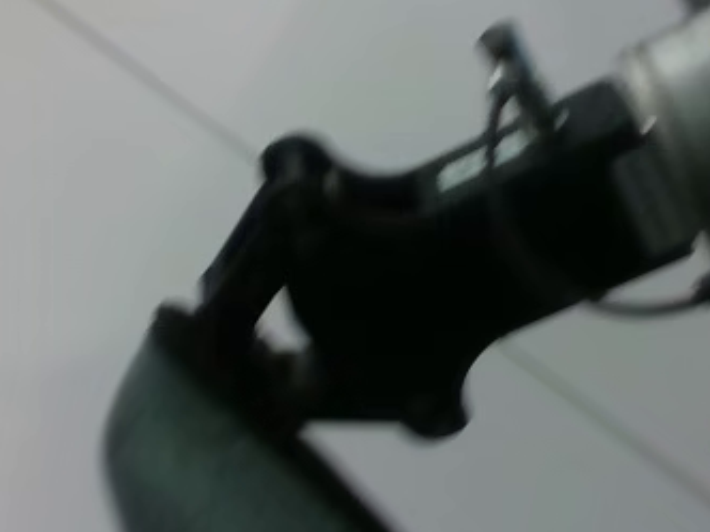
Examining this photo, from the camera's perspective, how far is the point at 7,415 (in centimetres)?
61.9

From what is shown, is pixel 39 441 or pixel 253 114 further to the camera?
pixel 253 114

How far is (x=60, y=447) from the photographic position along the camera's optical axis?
0.608m

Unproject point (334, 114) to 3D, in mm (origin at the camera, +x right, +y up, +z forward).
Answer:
(-12, 89, 771)

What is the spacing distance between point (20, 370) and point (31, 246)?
3.28 inches

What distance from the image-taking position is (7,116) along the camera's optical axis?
0.763 m

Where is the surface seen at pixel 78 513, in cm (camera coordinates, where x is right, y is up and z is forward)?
(-12.5, -11.2, 58.4)

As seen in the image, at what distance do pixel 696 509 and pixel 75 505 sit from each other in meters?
0.282

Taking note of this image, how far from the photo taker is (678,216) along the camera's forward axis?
1.099ft

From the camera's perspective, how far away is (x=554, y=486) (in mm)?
600

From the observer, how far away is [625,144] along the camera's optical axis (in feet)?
1.087

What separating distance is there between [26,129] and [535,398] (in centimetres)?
33.5

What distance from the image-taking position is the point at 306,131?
2.491 feet

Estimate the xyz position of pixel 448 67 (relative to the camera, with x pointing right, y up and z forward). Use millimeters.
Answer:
(57, 121, 802)

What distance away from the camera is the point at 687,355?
65.3 centimetres

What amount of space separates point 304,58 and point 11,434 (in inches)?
12.31

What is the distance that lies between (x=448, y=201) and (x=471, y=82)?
46.3 cm

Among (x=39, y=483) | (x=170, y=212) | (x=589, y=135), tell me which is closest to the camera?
(x=589, y=135)

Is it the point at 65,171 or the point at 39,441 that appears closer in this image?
the point at 39,441

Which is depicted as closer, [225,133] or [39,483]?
[39,483]

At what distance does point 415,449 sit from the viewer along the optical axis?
0.611 meters

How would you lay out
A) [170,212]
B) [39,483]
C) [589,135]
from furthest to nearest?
1. [170,212]
2. [39,483]
3. [589,135]

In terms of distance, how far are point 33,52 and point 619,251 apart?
21.61 inches
